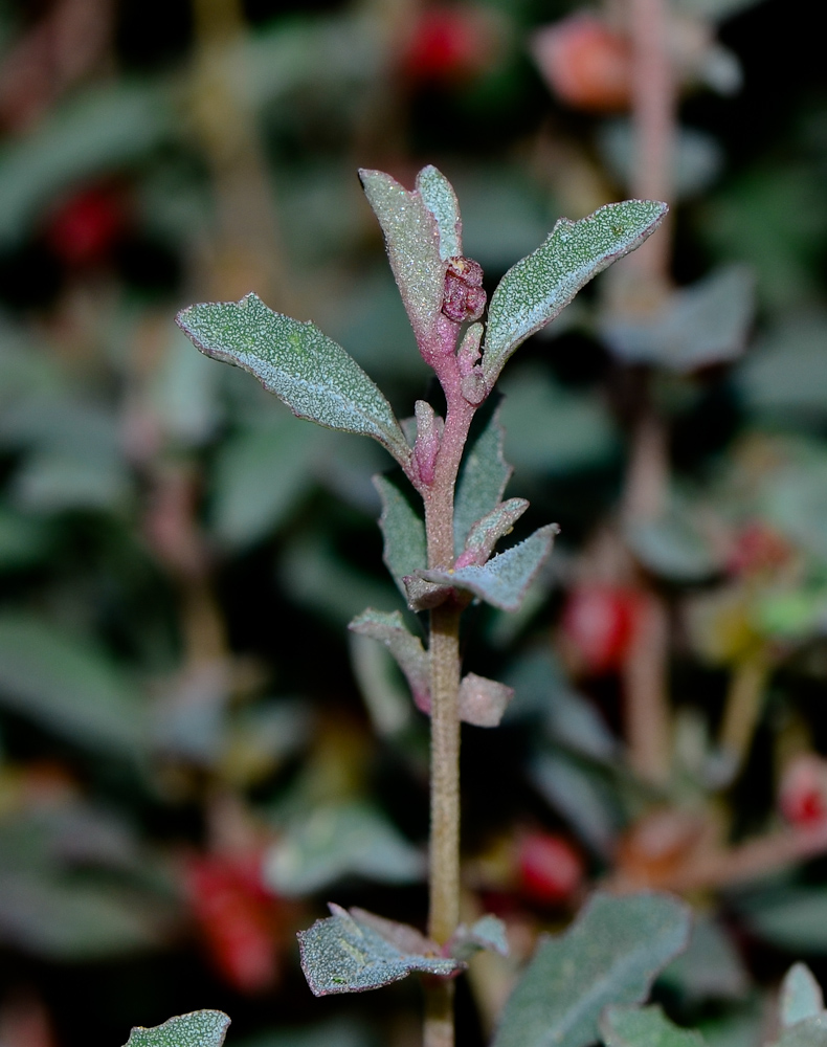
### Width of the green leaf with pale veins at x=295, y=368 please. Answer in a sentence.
The true width of the green leaf with pale veins at x=295, y=368 is 0.3 centimeters.

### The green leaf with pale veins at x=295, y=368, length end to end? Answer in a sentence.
The overall length of the green leaf with pale veins at x=295, y=368 works out to 1.0 centimeters.

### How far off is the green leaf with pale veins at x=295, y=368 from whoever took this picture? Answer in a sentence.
From the viewpoint of this photo, the green leaf with pale veins at x=295, y=368 is 7.7 centimeters away.

